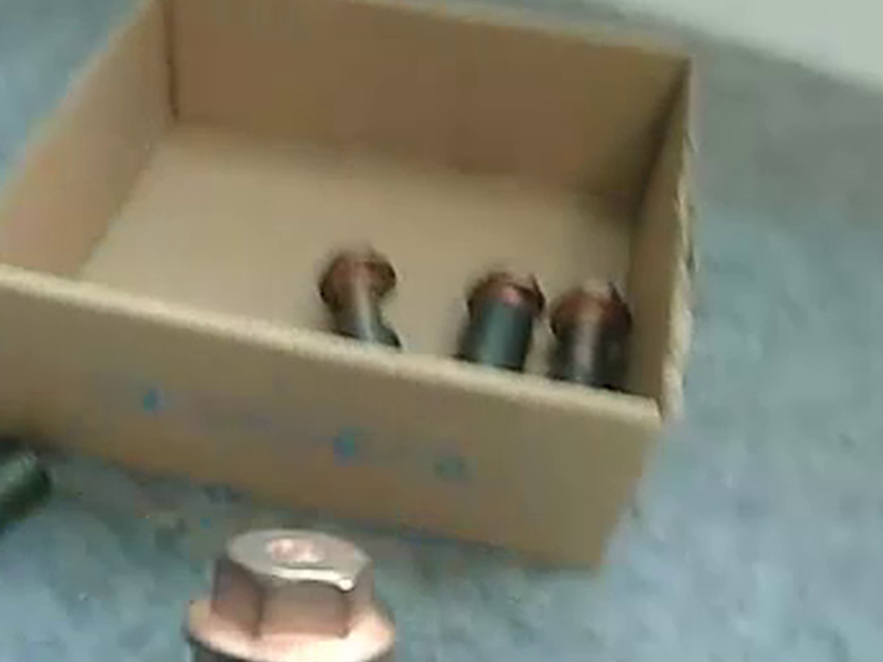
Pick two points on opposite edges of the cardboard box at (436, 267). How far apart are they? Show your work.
Physical span: about 15.9 cm
Opposite edges: (14, 173), (688, 323)
Apparent span = sqrt((688 - 14)^2 + (323 - 173)^2) = 690 px
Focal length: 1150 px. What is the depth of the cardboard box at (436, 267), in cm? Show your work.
Distance from the camera = focal length * physical span / apparent span = 1150 * 15.9 / 690 = 26.5 cm
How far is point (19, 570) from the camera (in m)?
0.257
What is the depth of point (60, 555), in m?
0.261
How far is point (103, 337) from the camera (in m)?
0.241
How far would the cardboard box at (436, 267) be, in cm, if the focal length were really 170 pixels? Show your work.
Distance from the camera = focal length * physical span / apparent span = 170 * 15.9 / 690 = 3.9 cm
